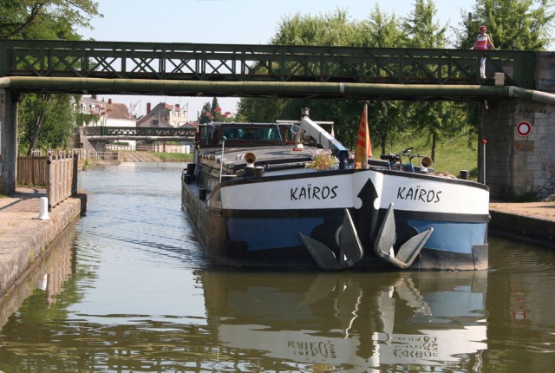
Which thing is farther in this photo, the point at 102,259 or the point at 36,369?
the point at 102,259

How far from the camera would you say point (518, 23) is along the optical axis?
36.2 metres

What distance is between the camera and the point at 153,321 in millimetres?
10039

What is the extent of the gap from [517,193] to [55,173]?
40.3ft

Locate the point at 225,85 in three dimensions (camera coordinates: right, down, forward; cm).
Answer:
(-137, -269, 2508)

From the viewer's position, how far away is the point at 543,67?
25.9m

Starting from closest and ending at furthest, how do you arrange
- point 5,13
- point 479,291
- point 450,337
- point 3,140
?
point 450,337
point 479,291
point 3,140
point 5,13

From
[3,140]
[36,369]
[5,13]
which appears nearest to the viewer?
[36,369]

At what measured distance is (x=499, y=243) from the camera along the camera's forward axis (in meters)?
18.7

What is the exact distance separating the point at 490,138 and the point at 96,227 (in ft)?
40.8

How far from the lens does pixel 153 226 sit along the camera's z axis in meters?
21.9

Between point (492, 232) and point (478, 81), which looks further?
point (478, 81)

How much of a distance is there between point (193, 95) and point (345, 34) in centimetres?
2514

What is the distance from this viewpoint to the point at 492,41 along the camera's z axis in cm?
3612

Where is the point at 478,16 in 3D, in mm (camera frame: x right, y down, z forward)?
(8071, -6815, 37875)

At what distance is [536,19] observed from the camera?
3662 cm

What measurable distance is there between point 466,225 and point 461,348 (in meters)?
5.07

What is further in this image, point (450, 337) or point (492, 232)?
point (492, 232)

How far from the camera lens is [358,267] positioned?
43.9ft

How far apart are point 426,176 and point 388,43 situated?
2891cm

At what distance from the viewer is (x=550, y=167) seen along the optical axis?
82.8 feet

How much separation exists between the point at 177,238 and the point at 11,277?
309 inches

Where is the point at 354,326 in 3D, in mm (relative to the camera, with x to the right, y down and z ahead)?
(819, 1495, 10055)
